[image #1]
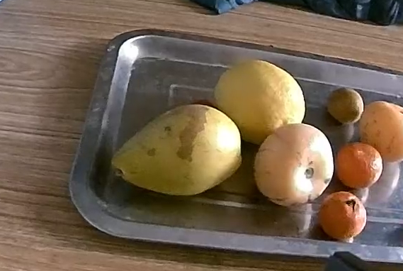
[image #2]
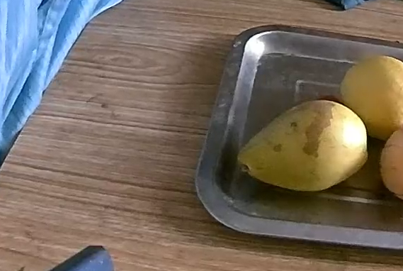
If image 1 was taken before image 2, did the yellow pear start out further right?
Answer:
no
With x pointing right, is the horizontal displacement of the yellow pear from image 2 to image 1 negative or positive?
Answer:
negative
